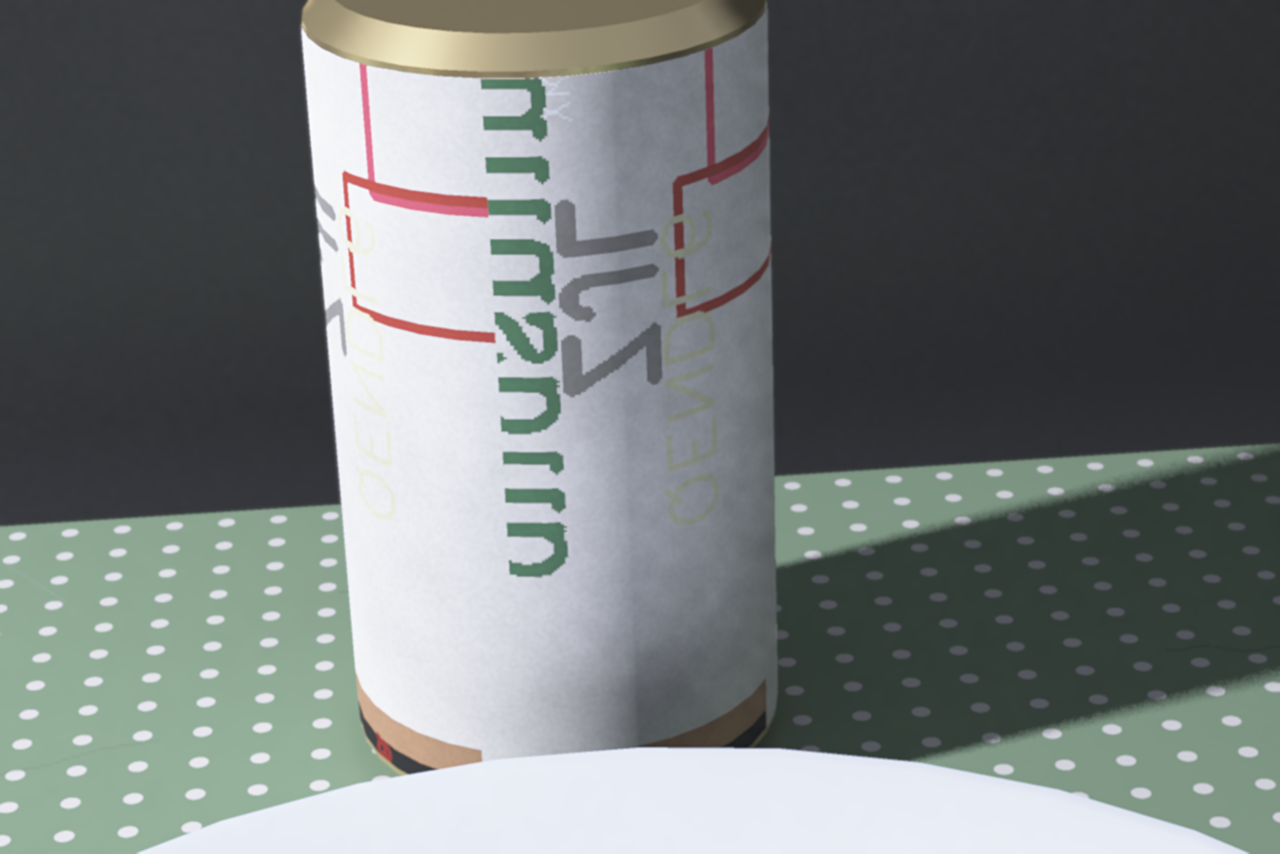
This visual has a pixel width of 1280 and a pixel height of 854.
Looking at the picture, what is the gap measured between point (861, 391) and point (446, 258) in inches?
7.93

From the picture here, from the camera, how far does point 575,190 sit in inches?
15.17

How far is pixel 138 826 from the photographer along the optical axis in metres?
0.433

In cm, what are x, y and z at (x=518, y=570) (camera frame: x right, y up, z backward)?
(-1.7, -2.0, -40.9)

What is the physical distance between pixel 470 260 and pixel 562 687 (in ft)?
0.219

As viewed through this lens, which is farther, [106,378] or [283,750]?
[106,378]

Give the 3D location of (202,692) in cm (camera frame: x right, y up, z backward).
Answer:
(-7.2, -4.3, -47.0)

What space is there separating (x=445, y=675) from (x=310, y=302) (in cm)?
15.8

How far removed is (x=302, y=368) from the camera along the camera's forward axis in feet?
1.861

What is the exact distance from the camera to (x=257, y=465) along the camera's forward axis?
575mm

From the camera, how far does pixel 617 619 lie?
0.413 m

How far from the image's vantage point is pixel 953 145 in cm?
55.9

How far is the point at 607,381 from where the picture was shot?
1.305 ft

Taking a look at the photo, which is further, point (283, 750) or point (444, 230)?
point (283, 750)

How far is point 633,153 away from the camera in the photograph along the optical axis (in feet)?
1.266

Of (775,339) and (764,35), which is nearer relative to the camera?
(764,35)

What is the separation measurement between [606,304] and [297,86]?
169mm

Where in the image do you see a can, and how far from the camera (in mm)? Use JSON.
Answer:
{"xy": [550, 370], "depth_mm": 396}
